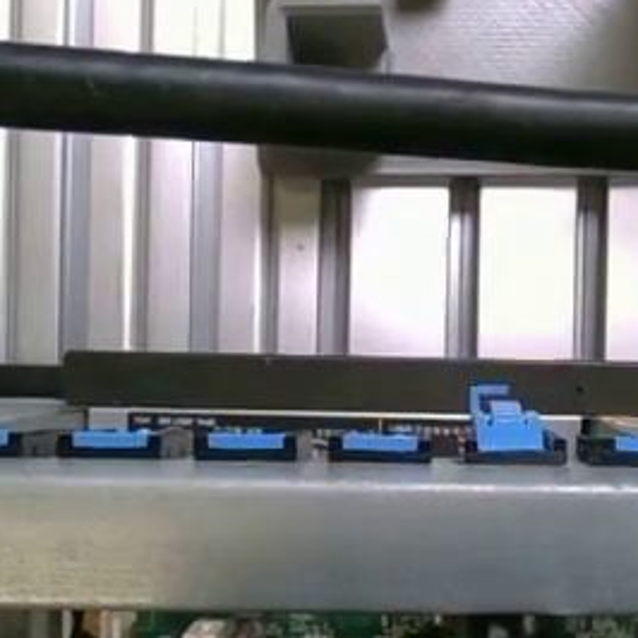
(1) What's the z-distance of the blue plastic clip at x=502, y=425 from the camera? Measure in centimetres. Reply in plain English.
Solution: The camera is separated from the blue plastic clip at x=502, y=425 by 15.2 cm.
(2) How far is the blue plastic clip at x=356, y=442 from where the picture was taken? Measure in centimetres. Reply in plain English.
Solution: The blue plastic clip at x=356, y=442 is at a depth of 14.2 cm.
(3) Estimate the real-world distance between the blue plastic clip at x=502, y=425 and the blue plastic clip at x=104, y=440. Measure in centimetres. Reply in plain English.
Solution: Taking depth into account, the blue plastic clip at x=502, y=425 and the blue plastic clip at x=104, y=440 are 6.1 cm apart.
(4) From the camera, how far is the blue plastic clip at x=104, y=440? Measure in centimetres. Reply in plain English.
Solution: The estimated depth of the blue plastic clip at x=104, y=440 from the camera is 13.9 cm.
